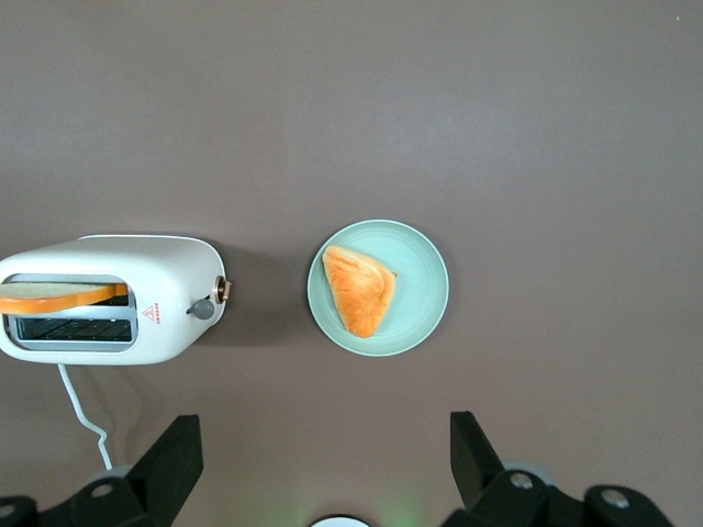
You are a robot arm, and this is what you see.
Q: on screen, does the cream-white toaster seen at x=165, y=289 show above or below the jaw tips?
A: The cream-white toaster seen at x=165, y=289 appears above the jaw tips in the camera image.
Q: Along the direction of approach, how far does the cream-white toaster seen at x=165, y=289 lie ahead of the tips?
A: 30.3 cm forward.
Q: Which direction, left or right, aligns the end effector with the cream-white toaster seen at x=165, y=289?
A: Left, that's it.
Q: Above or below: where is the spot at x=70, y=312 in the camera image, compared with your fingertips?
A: In the camera image, the spot at x=70, y=312 is above the fingertips.
